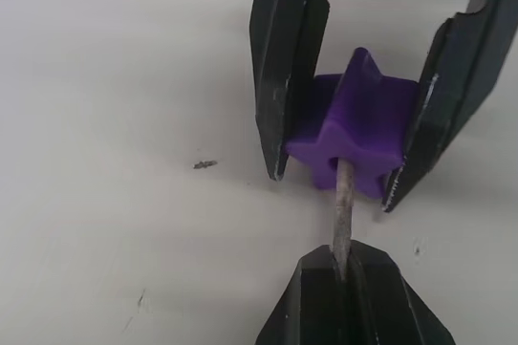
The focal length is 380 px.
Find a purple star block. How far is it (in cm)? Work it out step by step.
Location: (356, 116)
Opposite edges: (307, 103), (401, 144)
Size in pixels = sqrt((401 - 307)**2 + (144 - 103)**2) = 103 px
Actual size ~ 2.8 cm
Distance = focal length * actual size / size in pixels = 380 * 2.8 / 103 = 10.3 cm
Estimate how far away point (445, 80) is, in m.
0.085
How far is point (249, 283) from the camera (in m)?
0.103
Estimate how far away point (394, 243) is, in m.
0.111
